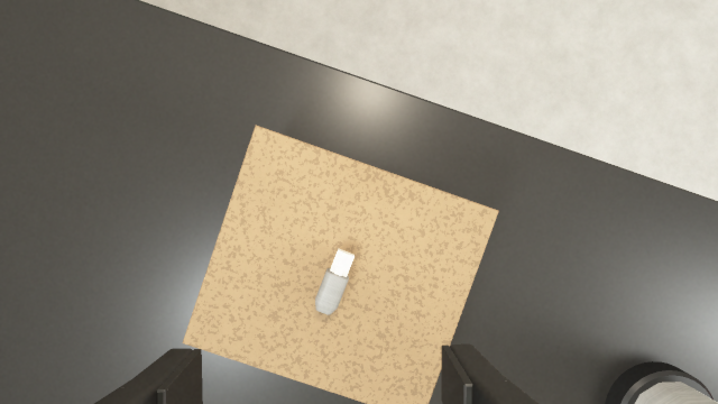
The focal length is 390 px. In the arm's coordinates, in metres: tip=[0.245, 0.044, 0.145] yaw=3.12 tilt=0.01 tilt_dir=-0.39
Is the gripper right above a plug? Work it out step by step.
Plug: pixel (333, 283)
Going straight down, the gripper lands at: (336, 281)
Error right in the image ≈ -0.002 m
Error up in the image ≈ -0.001 m
Image right, in the arm's axes = (cos(yaw), sin(yaw)) = (cos(3.12), sin(3.12)) = (-1.000, 0.022)
Image up, in the arm's axes = (-sin(yaw), cos(yaw)) = (-0.022, -1.000)
Move = error right · image right + error up · image up = -0.002 · (-1.000, 0.022) + (-0.001) · (-0.022, -1.000) = (0.002, 0.001) m
Goal = tip + move = (0.245, 0.044) + (0.002, 0.001) = (0.247, 0.045) m
Distance to move = √(0.002² + 0.001²) = 0.002 m
Lined up (within 0.02 m)? 0.002 < 0.02, so yes
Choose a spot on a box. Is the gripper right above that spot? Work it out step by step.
Box: pixel (294, 253)
Going straight down, the gripper lands at: (336, 281)
Error right in the image ≈ -0.029 m
Error up in the image ≈ 0.016 m
Image right, in the arm's axes = (cos(yaw), sin(yaw)) = (cos(3.12), sin(3.12)) = (-1.000, 0.022)
Image up, in the arm's axes = (-sin(yaw), cos(yaw)) = (-0.022, -1.000)
Move = error right · image right + error up · image up = -0.029 · (-1.000, 0.022) + 0.016 · (-0.022, -1.000) = (0.029, -0.017) m
Goal = tip + move = (0.245, 0.044) + (0.029, -0.017) = (0.274, 0.027) m
Distance to move = √(0.029² + (-0.017)²) = 0.034 m
Lined up (within 0.02 m)? 0.034 ≥ 0.02, so no
